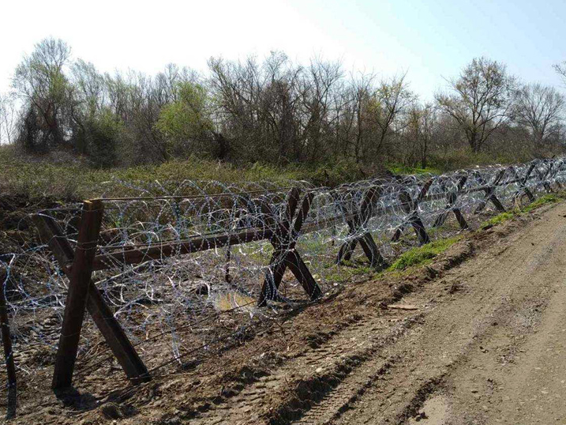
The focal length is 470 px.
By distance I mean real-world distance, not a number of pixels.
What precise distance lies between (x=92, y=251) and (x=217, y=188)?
11170mm

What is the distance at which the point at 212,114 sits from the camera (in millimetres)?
26354

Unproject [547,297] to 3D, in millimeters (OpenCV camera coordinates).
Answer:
(3079, 988, 5403)

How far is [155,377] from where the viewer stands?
4079mm

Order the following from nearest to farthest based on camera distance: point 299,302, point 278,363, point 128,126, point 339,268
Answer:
point 278,363
point 299,302
point 339,268
point 128,126

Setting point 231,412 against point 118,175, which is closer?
point 231,412

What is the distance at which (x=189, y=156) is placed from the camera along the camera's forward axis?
2293 centimetres

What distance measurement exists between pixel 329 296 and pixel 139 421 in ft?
11.7

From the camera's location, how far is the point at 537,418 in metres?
3.08

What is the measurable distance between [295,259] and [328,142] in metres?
21.5

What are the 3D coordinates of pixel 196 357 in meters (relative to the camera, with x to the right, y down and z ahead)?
(-0.82, 1.38, 4.49)

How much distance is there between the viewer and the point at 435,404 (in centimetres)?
330

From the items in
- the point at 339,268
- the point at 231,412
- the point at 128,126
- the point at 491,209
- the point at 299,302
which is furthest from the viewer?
the point at 128,126

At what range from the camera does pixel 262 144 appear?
2383cm

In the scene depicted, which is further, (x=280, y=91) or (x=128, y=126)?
(x=128, y=126)

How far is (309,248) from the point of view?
7.64 meters

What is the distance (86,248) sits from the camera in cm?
378

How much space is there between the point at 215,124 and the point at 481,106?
28.9 metres

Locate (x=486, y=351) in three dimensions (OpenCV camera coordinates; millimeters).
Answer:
(1793, 1227, 4098)

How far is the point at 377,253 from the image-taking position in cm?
810

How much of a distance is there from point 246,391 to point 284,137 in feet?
71.8

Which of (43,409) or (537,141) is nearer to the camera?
(43,409)

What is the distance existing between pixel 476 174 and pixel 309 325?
9.15m
